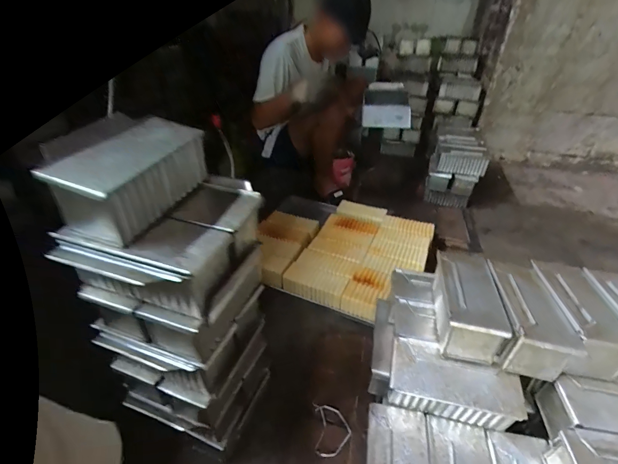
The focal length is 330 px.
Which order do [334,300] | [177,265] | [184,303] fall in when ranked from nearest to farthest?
[177,265], [184,303], [334,300]

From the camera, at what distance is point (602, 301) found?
0.57 m

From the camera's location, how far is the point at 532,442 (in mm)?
551

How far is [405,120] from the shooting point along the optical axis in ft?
5.07

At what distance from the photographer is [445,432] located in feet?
1.86

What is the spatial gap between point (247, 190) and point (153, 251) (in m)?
0.19

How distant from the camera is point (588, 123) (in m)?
1.86

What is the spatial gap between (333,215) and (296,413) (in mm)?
744

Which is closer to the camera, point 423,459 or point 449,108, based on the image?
point 423,459

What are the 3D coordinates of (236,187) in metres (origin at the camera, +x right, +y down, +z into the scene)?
(-0.117, -0.071, 0.532)

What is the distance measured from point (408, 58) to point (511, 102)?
67.2 cm

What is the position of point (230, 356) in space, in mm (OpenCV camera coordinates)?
(-124, 197, 526)

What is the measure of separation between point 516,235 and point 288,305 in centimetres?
108.2

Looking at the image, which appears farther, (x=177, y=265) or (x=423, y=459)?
(x=423, y=459)

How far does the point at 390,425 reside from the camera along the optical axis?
1.877 feet

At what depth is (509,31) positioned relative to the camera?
5.605ft

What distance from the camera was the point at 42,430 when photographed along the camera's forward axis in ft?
0.88

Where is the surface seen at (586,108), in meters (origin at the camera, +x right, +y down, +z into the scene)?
(1.493, -0.666, 1.787)

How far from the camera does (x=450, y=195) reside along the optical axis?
59.81 inches

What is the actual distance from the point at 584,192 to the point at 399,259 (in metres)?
1.40

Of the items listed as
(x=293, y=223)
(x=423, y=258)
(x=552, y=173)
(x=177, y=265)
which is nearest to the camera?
(x=177, y=265)

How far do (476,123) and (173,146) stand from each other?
201.1 cm
